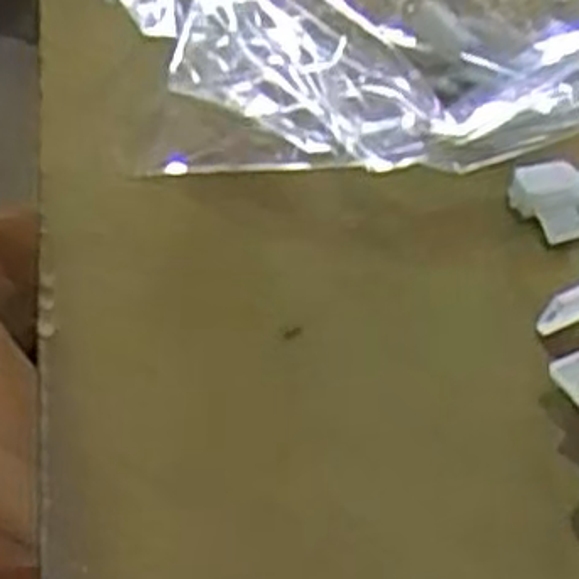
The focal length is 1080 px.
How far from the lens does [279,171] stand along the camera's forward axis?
0.444m

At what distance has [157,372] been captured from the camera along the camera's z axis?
380 mm

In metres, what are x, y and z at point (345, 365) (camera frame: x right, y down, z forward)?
(0.019, 0.027, 0.377)

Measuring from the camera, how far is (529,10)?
0.498m

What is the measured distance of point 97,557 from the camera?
0.320m

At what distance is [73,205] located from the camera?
0.434 m

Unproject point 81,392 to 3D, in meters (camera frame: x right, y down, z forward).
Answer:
(-0.072, 0.036, 0.376)

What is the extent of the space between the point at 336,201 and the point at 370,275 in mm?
39

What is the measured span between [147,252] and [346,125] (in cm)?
9.5

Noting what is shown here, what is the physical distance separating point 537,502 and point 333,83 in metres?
0.187

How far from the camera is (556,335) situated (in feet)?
1.244

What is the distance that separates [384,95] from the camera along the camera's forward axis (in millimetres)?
421

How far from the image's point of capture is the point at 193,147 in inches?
18.28

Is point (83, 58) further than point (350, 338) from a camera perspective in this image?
Yes

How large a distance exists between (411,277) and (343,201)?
45mm

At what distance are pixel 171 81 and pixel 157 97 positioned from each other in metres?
0.011

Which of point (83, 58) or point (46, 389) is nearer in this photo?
point (46, 389)

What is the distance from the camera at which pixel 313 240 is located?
1.395 ft

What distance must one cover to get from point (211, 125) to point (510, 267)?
0.138 metres

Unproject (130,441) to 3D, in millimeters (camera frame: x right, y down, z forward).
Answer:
(-53, 51, 357)
